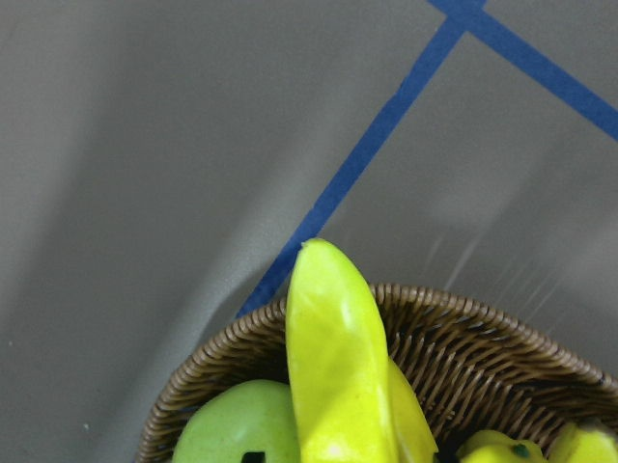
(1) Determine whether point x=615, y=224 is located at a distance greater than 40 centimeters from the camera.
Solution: no
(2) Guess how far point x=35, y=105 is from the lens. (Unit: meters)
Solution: roughly 0.215 meters
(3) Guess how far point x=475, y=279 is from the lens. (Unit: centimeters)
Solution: roughly 21.9 centimeters
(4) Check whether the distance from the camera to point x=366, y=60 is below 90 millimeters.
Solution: no
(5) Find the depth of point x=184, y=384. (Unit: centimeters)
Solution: roughly 20.1 centimeters
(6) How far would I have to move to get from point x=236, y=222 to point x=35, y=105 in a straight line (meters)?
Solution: roughly 0.112 meters
